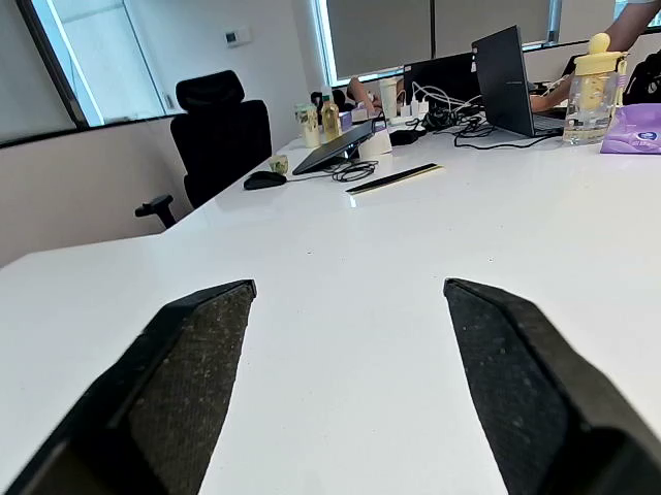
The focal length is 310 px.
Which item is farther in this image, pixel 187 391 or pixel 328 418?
pixel 328 418

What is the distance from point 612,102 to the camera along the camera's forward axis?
56.0cm

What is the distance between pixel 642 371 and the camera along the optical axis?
0.186 meters

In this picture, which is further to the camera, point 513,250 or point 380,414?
point 513,250

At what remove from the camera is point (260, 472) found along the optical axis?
0.175m

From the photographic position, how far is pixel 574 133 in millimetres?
608

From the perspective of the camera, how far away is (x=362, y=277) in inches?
13.38

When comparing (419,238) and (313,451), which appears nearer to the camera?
(313,451)

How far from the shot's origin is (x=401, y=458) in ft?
0.554

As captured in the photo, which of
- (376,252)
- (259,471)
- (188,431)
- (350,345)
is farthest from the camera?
(376,252)

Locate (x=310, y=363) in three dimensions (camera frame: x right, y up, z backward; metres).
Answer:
(-0.022, -0.075, -0.242)

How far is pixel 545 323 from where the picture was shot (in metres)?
0.064

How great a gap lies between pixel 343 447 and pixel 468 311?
0.136 meters

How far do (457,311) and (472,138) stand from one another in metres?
0.937

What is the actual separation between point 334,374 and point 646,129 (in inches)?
24.23

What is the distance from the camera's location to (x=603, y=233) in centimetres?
32.6

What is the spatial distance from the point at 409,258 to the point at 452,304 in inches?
10.60

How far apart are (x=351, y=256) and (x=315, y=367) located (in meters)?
0.182

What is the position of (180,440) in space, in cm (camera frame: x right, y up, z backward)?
(-3.1, -3.4, -6.1)

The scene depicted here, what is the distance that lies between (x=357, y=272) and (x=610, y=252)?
0.795 ft

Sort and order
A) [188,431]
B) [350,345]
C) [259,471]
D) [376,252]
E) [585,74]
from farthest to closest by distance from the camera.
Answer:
[585,74], [376,252], [350,345], [259,471], [188,431]

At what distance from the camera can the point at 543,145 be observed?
26.68 inches

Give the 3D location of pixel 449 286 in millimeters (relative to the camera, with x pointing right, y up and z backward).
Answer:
(34, -6, -97)
